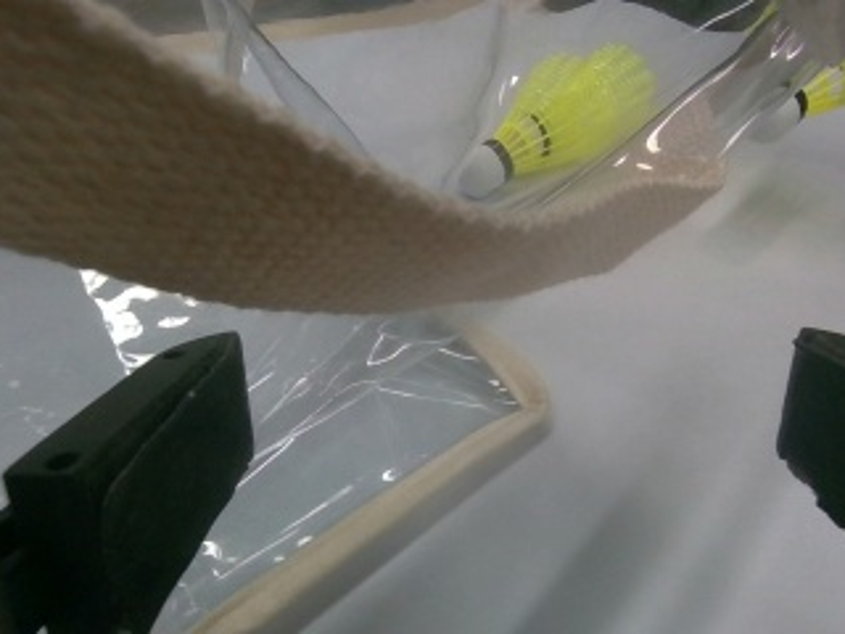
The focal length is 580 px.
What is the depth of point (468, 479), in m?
0.170
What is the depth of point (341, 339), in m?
0.201
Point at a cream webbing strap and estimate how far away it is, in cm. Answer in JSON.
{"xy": [88, 157], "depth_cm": 4.3}
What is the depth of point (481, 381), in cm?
19.8
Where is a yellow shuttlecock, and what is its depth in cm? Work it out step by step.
Location: (582, 99)
Opposite edges: (535, 70), (568, 165)
Apparent size = sqrt((568 - 535)^2 + (165 - 70)^2) = 101 px
True size: about 5.2 cm
Distance = focal length * true size / apparent size = 580 * 5.2 / 101 = 29.9 cm
